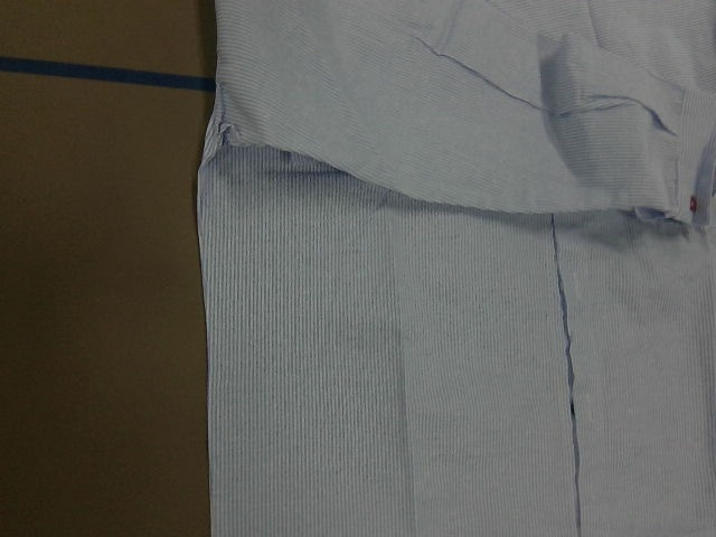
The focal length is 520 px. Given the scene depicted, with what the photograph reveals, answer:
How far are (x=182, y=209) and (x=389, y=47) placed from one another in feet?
0.632

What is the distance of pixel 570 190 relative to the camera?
39.6 cm

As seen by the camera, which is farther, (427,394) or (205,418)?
(427,394)

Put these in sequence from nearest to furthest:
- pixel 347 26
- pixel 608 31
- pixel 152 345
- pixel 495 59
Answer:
pixel 152 345
pixel 347 26
pixel 495 59
pixel 608 31

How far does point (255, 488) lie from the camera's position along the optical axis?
12.84 inches

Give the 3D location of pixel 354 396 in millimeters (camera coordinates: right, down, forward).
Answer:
(-3, 83, 344)

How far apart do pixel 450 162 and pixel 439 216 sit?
0.134 ft

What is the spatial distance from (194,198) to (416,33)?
0.209 m

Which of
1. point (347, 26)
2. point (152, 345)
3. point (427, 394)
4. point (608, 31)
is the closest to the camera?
point (152, 345)

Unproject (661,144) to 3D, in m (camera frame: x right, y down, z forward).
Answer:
(0.253, -0.106, 0.433)

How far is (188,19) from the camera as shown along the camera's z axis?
1.176ft

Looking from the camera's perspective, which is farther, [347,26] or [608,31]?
[608,31]

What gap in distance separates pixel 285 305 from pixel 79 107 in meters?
0.185

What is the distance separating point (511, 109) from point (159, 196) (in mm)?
269

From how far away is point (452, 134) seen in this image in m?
0.384

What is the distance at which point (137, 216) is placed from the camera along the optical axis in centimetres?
33.5

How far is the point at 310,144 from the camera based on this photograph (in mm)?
337

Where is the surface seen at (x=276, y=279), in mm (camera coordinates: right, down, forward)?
(-54, 5, 341)

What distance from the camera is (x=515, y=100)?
40.7cm

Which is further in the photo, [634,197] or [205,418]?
[634,197]

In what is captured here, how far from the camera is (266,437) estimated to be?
33.1 centimetres

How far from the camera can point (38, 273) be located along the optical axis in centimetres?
31.7

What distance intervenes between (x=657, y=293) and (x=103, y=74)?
439 millimetres
